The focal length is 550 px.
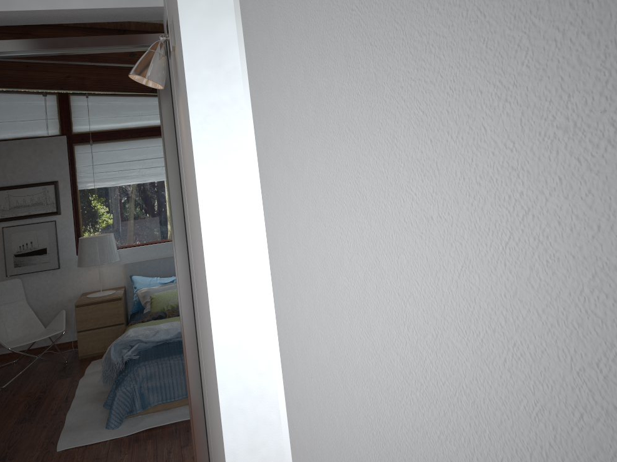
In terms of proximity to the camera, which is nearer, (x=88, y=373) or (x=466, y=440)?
(x=466, y=440)

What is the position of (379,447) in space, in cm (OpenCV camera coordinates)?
(4, 13, 35)

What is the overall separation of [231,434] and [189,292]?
0.81 meters

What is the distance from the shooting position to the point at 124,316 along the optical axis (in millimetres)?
5458

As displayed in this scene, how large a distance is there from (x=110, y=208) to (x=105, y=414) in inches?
108

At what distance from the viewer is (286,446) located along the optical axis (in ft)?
7.10

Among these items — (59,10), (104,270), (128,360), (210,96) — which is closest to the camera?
(210,96)

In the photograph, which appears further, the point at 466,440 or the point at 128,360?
the point at 128,360

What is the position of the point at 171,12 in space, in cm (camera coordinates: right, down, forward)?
(-45, -71, 171)

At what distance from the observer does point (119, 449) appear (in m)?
3.43

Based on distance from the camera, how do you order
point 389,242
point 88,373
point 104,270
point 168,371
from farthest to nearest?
point 104,270 > point 88,373 > point 168,371 > point 389,242

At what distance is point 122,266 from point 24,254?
97cm

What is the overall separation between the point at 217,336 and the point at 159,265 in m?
4.78

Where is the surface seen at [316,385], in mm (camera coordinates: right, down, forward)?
(6, 126, 483)

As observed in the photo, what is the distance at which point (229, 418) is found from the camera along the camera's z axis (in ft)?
5.05

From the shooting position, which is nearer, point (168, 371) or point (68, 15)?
point (68, 15)

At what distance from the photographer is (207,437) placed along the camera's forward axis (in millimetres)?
2309

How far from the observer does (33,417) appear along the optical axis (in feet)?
13.4

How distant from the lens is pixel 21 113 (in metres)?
5.74

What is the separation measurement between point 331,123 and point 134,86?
6.28 m

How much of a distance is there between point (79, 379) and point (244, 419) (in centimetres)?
376

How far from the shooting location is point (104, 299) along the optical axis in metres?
5.40

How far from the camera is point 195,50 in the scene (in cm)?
145
